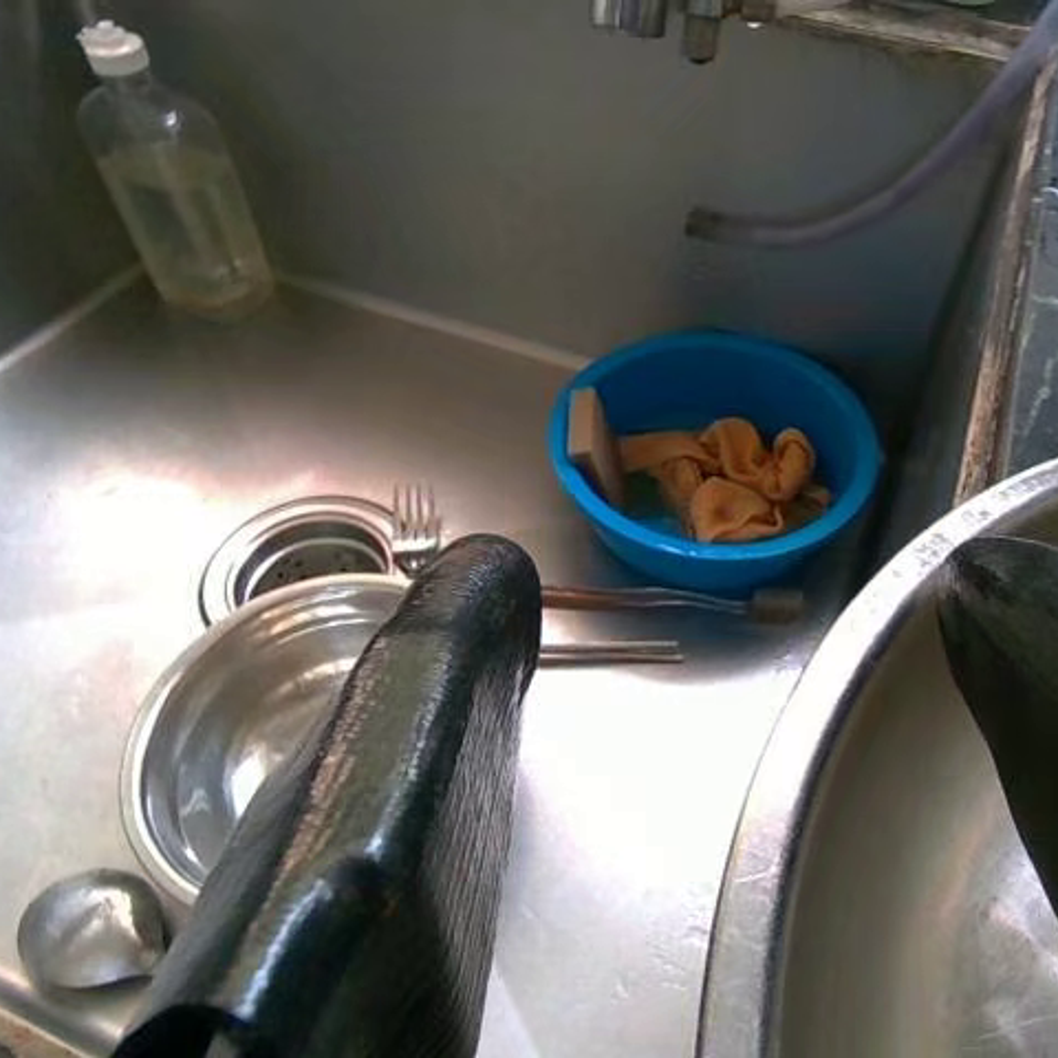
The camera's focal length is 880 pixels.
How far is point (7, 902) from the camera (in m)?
0.345
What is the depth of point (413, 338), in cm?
58.4
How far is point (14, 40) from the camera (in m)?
0.477
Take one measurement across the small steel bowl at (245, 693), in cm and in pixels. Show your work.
Physical size ≈ 12.6 cm
Endpoints: (133, 848), (329, 579)
Apparent size = √((329 - 133)² + (848 - 579)²) = 333 px
